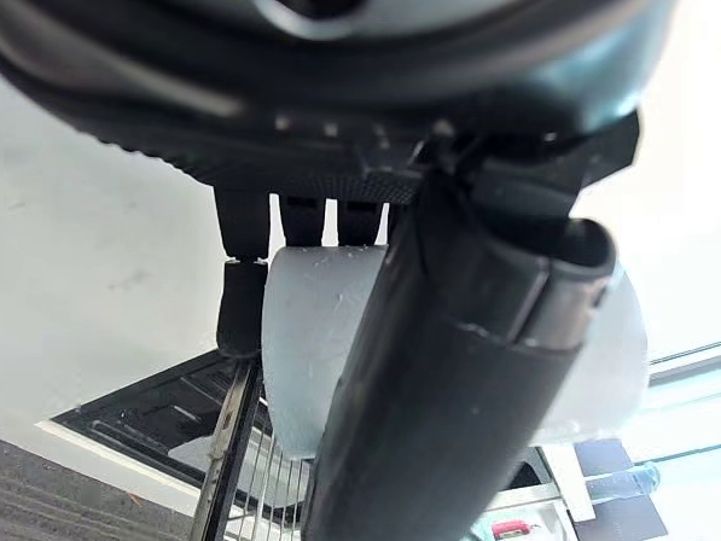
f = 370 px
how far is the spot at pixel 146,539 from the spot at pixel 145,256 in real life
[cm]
A straight line from the spot at pixel 145,256 to the spot at pixel 146,539 would be 66.3 cm long.
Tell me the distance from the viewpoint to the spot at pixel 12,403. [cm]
Along the camera's viewing axis, the spot at pixel 12,403 is 49.9 cm out.
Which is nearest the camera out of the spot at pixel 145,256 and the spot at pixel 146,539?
Of the spot at pixel 146,539 and the spot at pixel 145,256, the one nearer the lens is the spot at pixel 145,256.
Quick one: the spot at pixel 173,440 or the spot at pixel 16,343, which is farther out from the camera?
Comparing how far the spot at pixel 16,343 and the spot at pixel 173,440 are from the camera, the farther is the spot at pixel 173,440.
